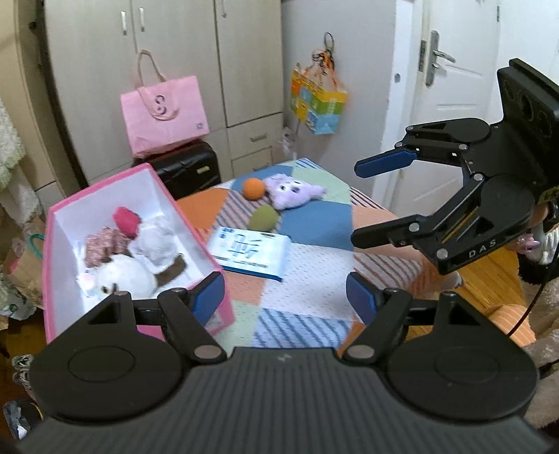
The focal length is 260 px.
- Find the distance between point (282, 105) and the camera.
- 1.321 m
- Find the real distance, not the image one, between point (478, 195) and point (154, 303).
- 0.197 m
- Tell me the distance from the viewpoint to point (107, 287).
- 0.262 m
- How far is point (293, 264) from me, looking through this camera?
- 0.378 m
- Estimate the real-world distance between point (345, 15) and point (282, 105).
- 0.641 m
